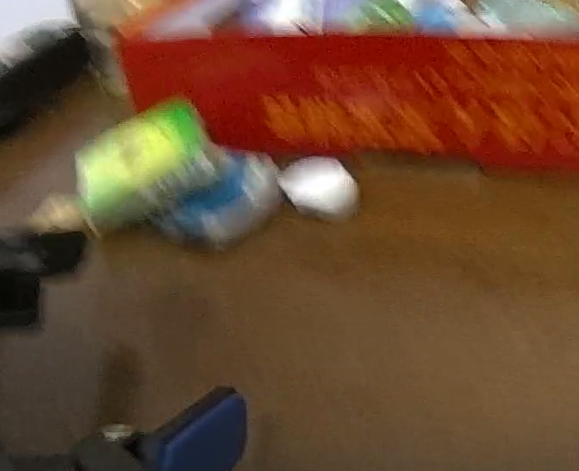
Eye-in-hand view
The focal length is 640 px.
The surface at column 411, row 423 is at a depth of 0.180 meters.
The surface at column 151, row 264 is at a depth of 0.269 meters.
The surface at column 80, row 4 is at a depth of 0.405 meters.
The surface at column 74, row 104 is at a depth of 0.451 meters.
The surface at column 144, row 451 is at a depth of 0.103 meters.
The surface at column 0, row 222 is at a depth of 0.326 meters.
The distance from the camera to the surface at column 577, row 302 comes out to 0.206 meters.
The distance of the surface at column 577, row 302 from the surface at column 0, row 222 is about 0.287 meters.
